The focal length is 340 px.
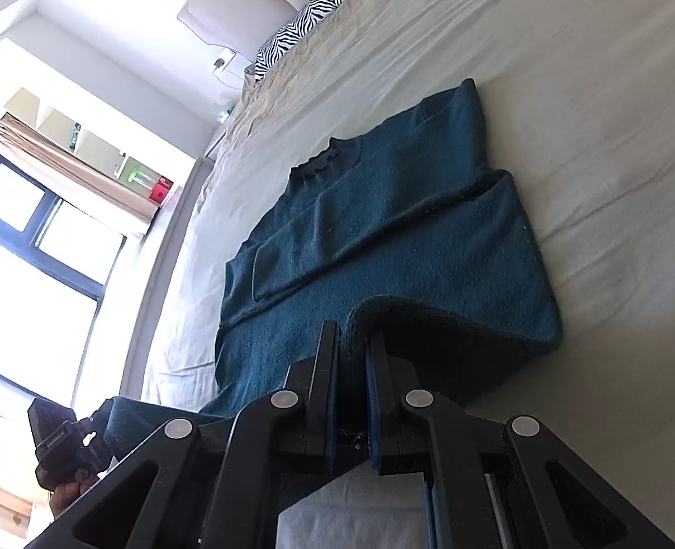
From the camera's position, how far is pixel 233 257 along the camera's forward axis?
676mm

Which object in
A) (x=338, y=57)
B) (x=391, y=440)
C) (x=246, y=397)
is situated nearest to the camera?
(x=391, y=440)

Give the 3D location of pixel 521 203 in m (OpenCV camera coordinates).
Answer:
(0.154, -0.057, 0.258)

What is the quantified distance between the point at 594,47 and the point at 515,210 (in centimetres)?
22.4

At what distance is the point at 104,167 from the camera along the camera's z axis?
7.425ft

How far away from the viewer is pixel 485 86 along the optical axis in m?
0.342

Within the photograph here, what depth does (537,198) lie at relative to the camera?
24.6cm

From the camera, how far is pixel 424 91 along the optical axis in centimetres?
43.2

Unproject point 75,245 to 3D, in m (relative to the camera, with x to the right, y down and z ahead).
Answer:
(-2.101, -0.170, 2.194)

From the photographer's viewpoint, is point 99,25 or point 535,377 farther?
point 99,25

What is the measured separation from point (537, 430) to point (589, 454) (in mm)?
158

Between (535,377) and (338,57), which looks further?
(338,57)

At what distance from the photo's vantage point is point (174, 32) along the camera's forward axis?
1663 mm

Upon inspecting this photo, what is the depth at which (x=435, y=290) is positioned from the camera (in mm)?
288

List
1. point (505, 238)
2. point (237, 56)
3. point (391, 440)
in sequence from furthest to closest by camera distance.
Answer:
point (237, 56), point (505, 238), point (391, 440)

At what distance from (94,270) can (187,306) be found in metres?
2.189

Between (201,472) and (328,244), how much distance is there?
377mm

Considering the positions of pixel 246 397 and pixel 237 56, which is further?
pixel 237 56

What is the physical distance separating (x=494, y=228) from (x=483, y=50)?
291mm

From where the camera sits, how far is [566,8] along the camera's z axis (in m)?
0.270

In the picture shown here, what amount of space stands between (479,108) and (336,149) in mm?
255

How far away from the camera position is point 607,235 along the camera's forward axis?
190mm

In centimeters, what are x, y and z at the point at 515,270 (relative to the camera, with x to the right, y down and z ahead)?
(13.2, -0.1, 23.6)
